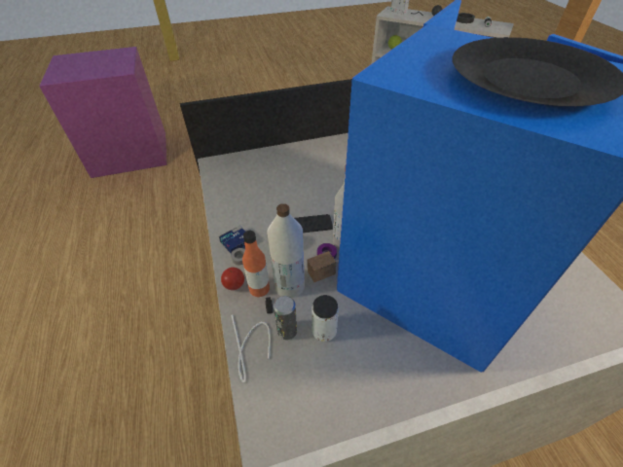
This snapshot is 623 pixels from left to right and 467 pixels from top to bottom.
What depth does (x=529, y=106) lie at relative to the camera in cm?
55.2

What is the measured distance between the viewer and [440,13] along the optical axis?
0.85 m

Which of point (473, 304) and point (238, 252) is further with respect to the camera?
point (238, 252)

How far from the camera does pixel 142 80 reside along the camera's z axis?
2273 millimetres

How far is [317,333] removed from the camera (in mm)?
938

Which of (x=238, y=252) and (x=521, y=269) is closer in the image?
(x=521, y=269)

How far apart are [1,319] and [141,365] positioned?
29.52 inches

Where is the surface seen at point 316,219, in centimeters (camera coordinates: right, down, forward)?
(1.8, -4.8, 126.3)

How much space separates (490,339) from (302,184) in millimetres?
842

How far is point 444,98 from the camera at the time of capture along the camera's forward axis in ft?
1.87

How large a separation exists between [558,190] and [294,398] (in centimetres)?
68.6

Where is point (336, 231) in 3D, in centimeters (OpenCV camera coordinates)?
(7.6, -0.7, 113.7)

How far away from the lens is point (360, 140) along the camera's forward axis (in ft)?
2.25

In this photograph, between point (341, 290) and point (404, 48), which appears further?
point (341, 290)

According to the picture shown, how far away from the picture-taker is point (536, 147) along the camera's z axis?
514 mm

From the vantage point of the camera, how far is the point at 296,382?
89.2cm

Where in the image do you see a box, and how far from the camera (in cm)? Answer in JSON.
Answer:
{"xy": [321, 267], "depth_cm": 105.7}

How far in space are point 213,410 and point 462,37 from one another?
1447 millimetres

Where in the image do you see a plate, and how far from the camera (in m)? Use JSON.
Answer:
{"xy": [539, 71], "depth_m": 0.624}

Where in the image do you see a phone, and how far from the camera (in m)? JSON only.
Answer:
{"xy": [315, 223], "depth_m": 1.250}
